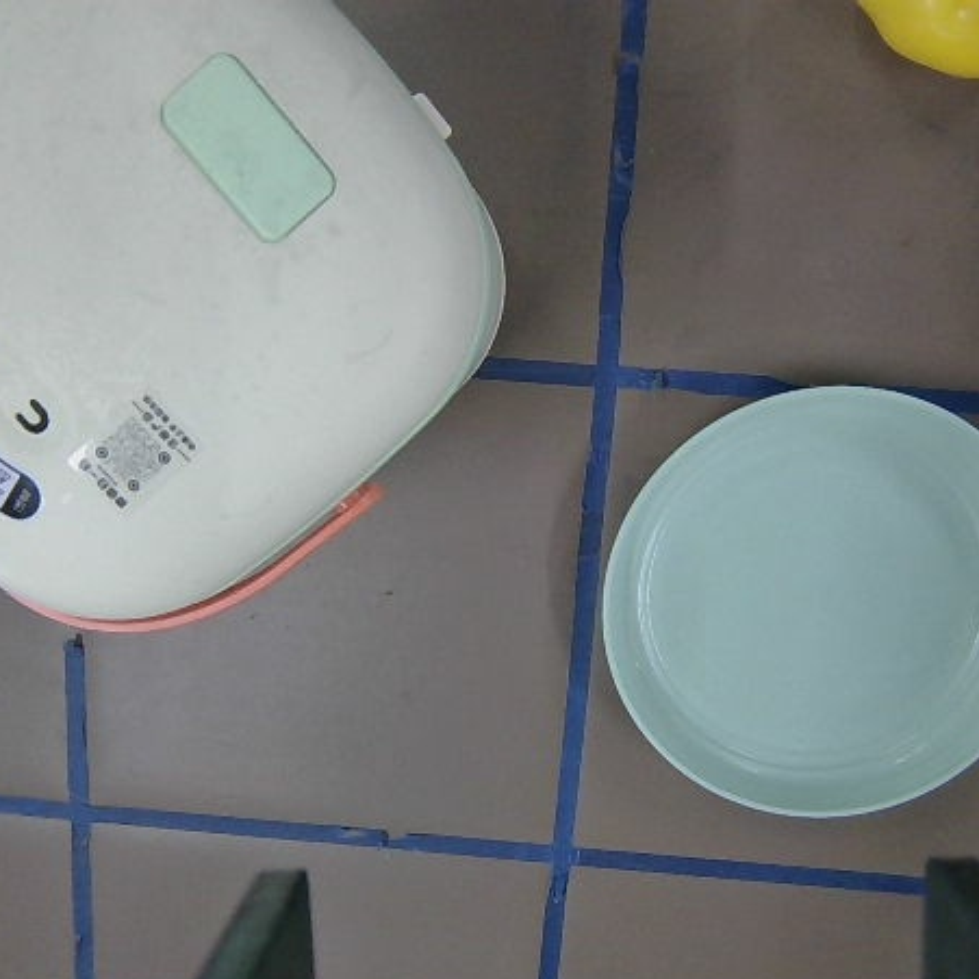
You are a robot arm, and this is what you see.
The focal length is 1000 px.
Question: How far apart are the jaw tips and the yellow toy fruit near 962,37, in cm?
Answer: My estimate: 36 centimetres.

